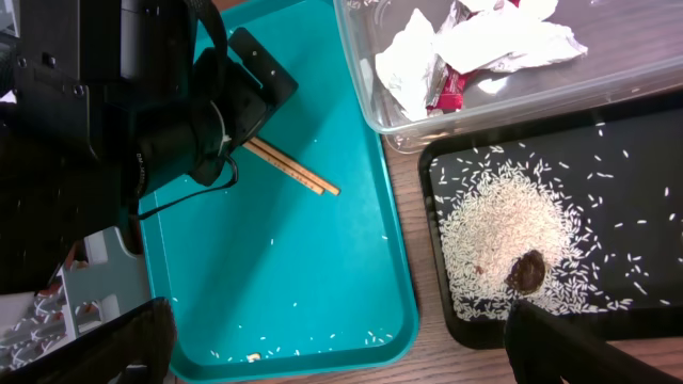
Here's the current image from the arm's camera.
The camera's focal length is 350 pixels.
Along where the gripper points, the separation between its tips and the black tray at (641, 127) is 22.6 cm.
Measured from the camera, the teal tray at (279, 262) is 38.6 cm away.
Compared with the jaws, the teal tray at (279, 262) is off to the left.
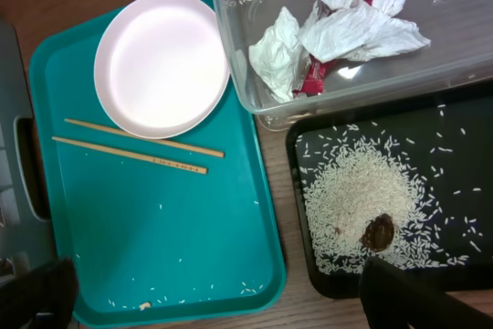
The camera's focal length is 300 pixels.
Along where the gripper points, the separation between its tips and the plate at (162, 73) is 33.3 cm.
Measured from the camera, the teal tray at (166, 233) is 38.5 cm away.
Compared with the jaws, the plate at (162, 73) is off to the left.
